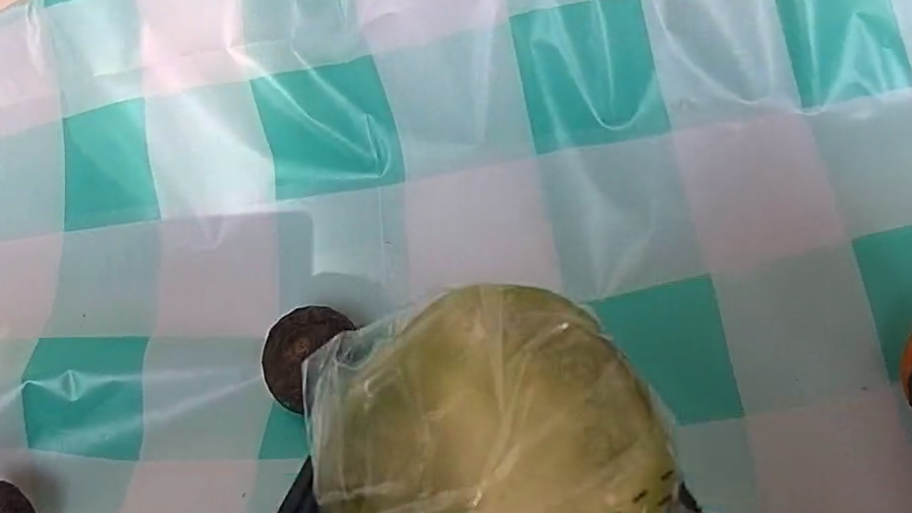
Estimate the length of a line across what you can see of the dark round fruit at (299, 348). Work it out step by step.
Real span ≈ 3.7 cm
Endpoints: (272, 394), (325, 307)
Span in pixels = √((325 - 272)² + (394 - 307)²) = 102 px
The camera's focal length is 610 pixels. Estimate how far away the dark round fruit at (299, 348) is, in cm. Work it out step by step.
Depth = focal length × real span / span in pixels = 610 × 3.7 / 102 = 22.1 cm
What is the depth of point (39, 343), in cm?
20.7
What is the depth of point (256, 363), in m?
0.227
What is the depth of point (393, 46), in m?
0.214
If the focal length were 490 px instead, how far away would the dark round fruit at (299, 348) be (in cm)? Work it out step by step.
Depth = focal length × real span / span in pixels = 490 × 3.7 / 102 = 17.8 cm
